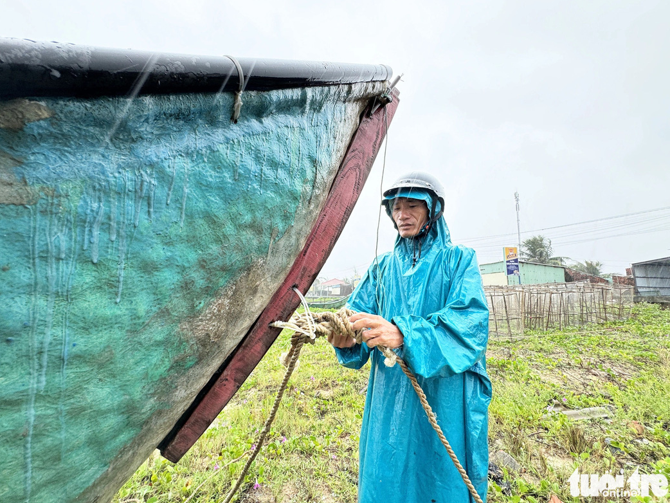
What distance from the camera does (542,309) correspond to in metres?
11.1

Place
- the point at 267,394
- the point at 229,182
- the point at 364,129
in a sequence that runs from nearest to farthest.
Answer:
the point at 229,182 < the point at 364,129 < the point at 267,394

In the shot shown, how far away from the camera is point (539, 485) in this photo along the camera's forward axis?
2.45 meters

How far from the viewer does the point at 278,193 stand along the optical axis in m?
1.07

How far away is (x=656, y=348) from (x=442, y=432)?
8.76 metres

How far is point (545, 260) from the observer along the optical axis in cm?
3636

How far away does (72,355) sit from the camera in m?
0.70

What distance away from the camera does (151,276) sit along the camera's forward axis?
806 mm

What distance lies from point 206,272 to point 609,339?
1078 centimetres

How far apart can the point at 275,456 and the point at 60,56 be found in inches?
132

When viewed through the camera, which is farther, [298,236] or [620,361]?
[620,361]

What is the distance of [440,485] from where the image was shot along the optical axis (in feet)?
4.66

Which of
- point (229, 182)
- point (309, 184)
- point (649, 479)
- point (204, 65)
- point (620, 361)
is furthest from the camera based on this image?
point (620, 361)

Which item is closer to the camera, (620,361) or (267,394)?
(267,394)

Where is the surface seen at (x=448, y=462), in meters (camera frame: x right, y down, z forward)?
(0.52, 0.96, 1.43)

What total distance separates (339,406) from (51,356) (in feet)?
12.6

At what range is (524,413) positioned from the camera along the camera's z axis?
366 centimetres

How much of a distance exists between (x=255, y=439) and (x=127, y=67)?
3.47 metres

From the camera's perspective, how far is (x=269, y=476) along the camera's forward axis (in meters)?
2.71

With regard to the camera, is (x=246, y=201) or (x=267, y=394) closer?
(x=246, y=201)

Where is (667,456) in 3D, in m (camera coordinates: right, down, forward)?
(2.96, 1.83, 2.82)

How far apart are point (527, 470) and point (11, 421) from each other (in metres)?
3.48

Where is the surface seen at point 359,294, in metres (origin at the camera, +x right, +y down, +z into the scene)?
(0.15, 0.27, 1.95)
